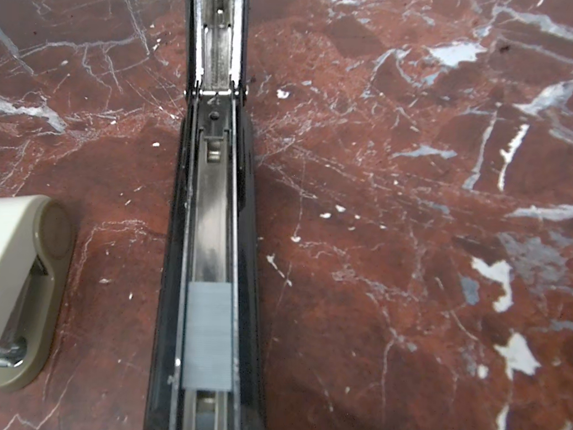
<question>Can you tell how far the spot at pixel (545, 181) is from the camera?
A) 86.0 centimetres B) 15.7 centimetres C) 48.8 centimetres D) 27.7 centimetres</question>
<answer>B)</answer>
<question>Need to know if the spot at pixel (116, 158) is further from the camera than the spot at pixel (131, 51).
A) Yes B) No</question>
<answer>B)</answer>
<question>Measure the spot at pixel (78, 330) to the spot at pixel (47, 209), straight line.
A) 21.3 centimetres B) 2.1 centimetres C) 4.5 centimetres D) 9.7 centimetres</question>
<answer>C)</answer>
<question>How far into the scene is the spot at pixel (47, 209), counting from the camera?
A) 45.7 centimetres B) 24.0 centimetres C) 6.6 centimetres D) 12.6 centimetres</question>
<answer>D)</answer>
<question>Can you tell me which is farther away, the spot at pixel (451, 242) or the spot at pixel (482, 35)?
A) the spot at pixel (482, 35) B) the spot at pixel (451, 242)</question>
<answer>A)</answer>
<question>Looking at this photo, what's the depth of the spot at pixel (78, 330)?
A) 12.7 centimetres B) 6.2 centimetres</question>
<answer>A)</answer>
